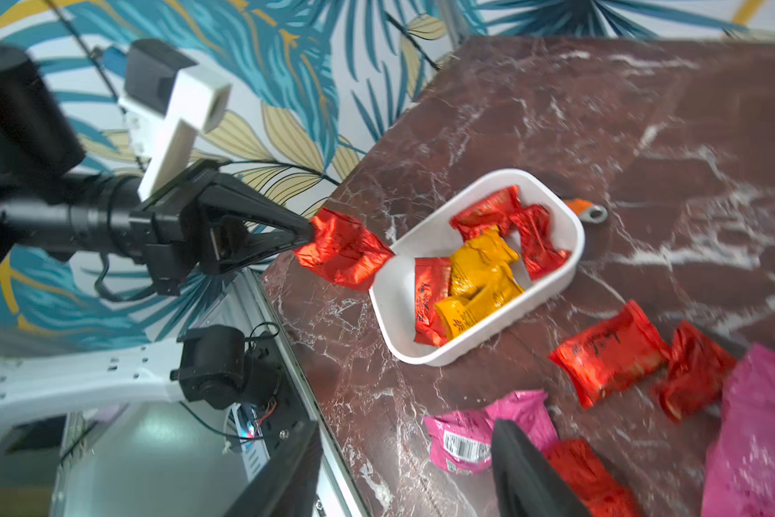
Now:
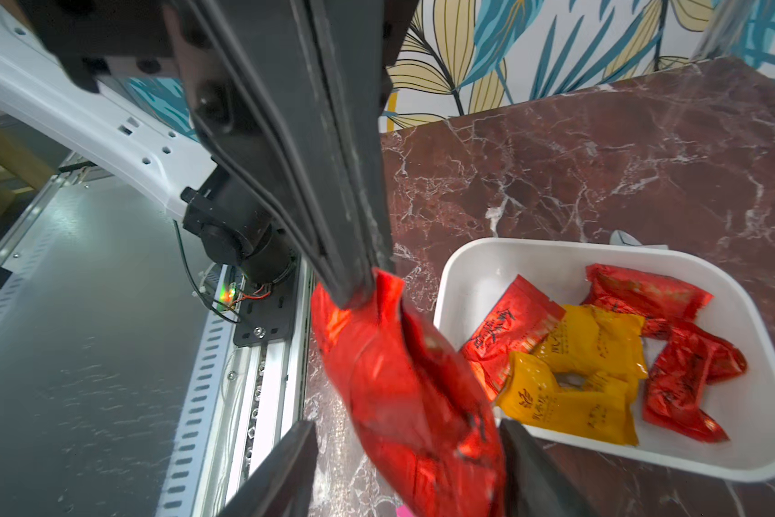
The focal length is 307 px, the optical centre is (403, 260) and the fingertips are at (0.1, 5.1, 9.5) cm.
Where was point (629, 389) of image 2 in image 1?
[503, 268]
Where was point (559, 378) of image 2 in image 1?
[475, 297]
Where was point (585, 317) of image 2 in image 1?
[466, 251]
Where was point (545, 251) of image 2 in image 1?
[423, 230]
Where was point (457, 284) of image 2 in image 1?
[391, 296]
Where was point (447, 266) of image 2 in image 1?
[372, 290]
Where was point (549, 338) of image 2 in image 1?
[453, 279]
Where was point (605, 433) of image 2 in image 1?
[504, 300]
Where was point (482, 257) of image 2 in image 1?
[394, 264]
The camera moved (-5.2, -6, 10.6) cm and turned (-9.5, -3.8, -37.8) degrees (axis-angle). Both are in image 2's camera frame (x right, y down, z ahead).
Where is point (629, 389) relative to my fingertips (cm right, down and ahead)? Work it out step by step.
Match in image 1: (503, 268)
Lens distortion: small
Without the rotation = (503, 268) rotated by (9.5, 3.8, 37.8) degrees = (513, 288)
Disparity in x = 513 − 629 = -116 px
Pixels from centre = 513 − 403 = 110 px
Depth = (focal length × move right − pixels from centre × move ahead) ÷ disparity = (307 × (-5.2) − 110 × 10.6) ÷ (-116) = (-1596.4 − 1166) ÷ (-116) = -2762.4 ÷ (-116) = 23.8 cm
Right of the camera ≈ 17.6 cm
Down from the camera ≈ 9.4 cm
From the fingertips = (right, down, depth) − fingertips = (17.6, 9.4, 23.8) − (0.1, 5.1, 9.5) = (17.5, 4.3, 14.3) cm
Is that point where the fingertips would close? no
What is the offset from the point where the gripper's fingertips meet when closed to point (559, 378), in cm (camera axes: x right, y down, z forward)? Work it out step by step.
Match in image 1: (475, 297)
Lens distortion: small
Without the rotation = (475, 297) rotated by (9.5, 3.8, 37.8) degrees = (472, 292)
Disparity in x = 472 − 559 = -87 px
Pixels from centre = 472 − 403 = 69 px
Depth = (focal length × move right − pixels from centre × move ahead) ÷ disparity = (307 × (-5.2) − 69 × 10.6) ÷ (-87) = (-1596.4 − 731.4) ÷ (-87) = -2327.8 ÷ (-87) = 26.8 cm
Right of the camera ≈ 13.6 cm
Down from the camera ≈ 9.6 cm
From the fingertips = (right, down, depth) − fingertips = (13.6, 9.6, 26.8) − (0.1, 5.1, 9.5) = (13.5, 4.5, 17.3) cm
Is that point where the fingertips would close? no
